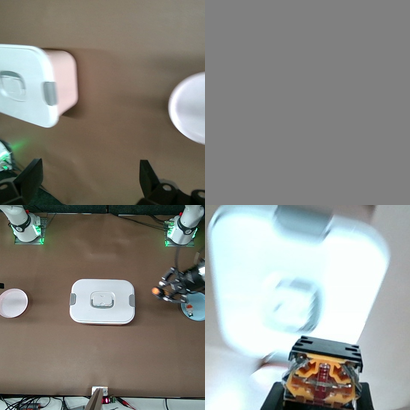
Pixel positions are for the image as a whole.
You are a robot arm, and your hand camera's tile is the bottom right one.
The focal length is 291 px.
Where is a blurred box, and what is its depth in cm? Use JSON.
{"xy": [296, 271], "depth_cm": 40.3}
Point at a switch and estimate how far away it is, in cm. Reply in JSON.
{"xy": [321, 380], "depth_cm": 13.7}
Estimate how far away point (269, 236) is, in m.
0.367
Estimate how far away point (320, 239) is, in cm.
36.3
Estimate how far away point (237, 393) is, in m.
1.077
